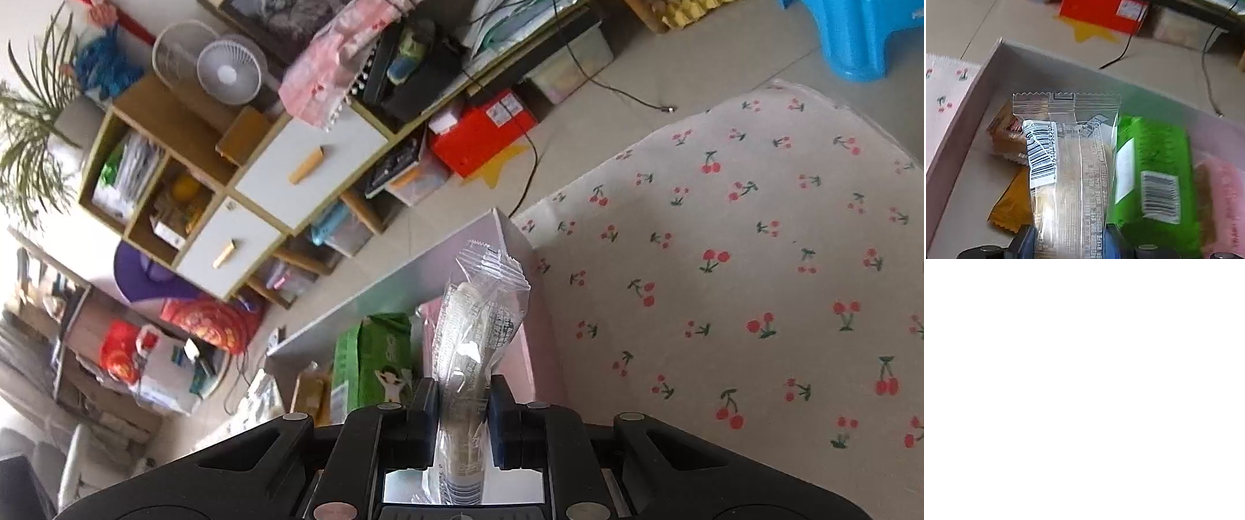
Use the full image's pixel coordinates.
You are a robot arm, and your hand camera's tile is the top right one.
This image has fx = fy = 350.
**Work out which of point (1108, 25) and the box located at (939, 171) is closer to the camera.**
the box located at (939, 171)

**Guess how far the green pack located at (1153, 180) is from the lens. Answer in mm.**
196 millimeters

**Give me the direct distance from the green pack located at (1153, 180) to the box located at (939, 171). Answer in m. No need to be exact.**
0.12 meters

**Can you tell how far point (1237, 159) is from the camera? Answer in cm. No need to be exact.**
28 centimeters

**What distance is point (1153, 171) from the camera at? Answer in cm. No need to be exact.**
20 centimeters

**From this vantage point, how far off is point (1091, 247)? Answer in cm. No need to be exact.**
14 centimeters

